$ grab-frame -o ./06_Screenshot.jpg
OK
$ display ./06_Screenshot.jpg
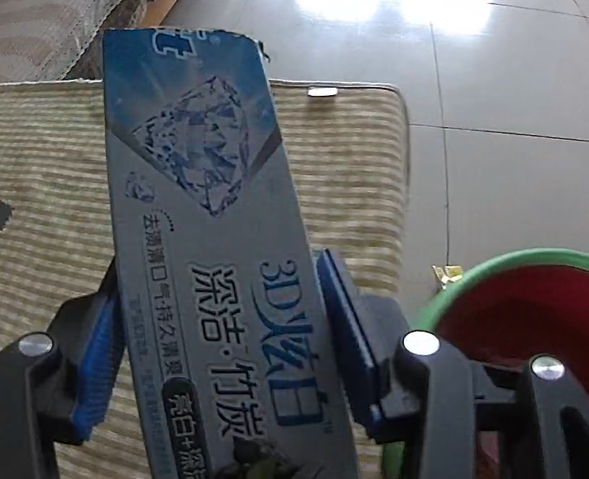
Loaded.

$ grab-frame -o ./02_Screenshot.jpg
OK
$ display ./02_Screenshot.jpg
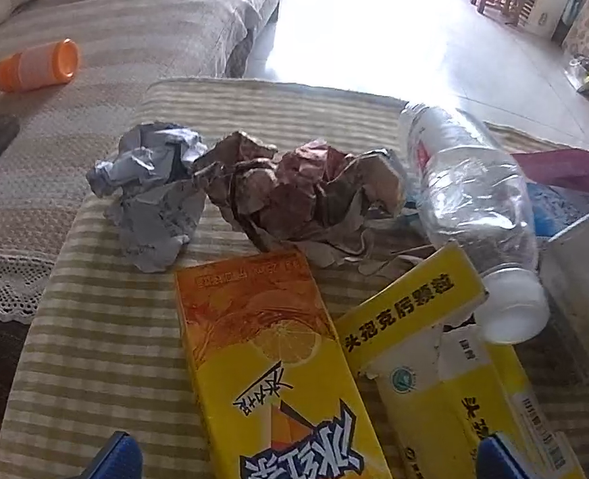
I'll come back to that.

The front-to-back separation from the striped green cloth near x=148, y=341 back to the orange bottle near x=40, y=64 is 23.0 cm.
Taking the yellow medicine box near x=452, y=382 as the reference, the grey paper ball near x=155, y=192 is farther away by 4.5 cm.
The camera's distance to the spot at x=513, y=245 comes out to 15.9 cm.
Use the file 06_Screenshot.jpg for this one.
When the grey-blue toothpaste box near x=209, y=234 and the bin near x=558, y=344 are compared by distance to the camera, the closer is the grey-blue toothpaste box.
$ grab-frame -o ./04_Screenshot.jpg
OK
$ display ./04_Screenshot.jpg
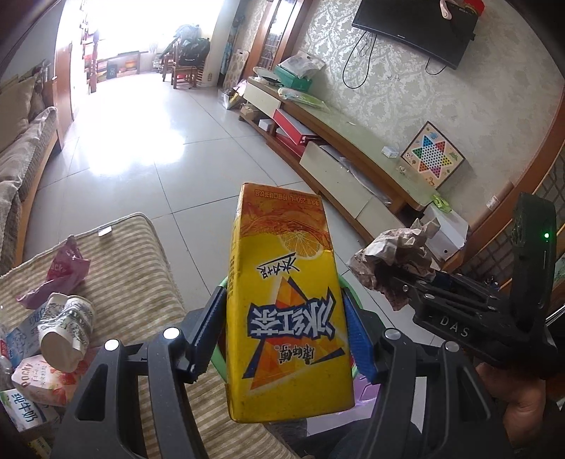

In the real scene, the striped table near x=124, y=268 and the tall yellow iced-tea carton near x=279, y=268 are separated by 24.9 cm, point to point.
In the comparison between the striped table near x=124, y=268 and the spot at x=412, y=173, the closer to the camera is the striped table near x=124, y=268.
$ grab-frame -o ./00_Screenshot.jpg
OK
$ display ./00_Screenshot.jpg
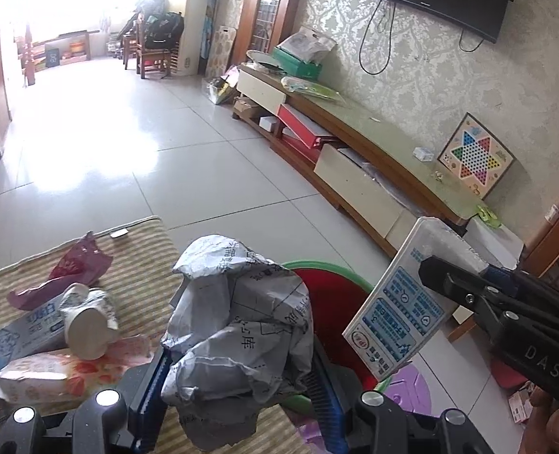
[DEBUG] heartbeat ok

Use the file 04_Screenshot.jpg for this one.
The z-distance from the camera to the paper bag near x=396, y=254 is 15.1 cm.
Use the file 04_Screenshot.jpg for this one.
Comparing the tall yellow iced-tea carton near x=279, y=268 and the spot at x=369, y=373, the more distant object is the tall yellow iced-tea carton near x=279, y=268.
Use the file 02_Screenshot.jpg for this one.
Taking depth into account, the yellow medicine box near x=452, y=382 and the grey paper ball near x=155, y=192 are 15.7 cm apart.
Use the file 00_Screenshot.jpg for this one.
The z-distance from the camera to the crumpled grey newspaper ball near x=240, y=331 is 8.5 cm.
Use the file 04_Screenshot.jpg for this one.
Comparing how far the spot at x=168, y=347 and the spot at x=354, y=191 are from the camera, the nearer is the spot at x=168, y=347.
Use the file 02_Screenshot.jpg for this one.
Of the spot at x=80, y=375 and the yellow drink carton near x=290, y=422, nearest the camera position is the yellow drink carton near x=290, y=422.
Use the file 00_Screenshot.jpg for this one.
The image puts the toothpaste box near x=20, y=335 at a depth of 20.0 cm.
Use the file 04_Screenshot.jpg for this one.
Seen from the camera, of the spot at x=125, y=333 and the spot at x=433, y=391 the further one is the spot at x=125, y=333.
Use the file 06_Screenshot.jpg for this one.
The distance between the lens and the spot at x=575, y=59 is 103.7 cm.
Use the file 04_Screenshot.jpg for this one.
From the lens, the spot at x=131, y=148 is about 105.2 cm away.
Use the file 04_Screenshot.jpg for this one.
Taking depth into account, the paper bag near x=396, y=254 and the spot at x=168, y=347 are 15.8 cm apart.
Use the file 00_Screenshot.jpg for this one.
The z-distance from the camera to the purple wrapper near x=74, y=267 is 29.3 cm.
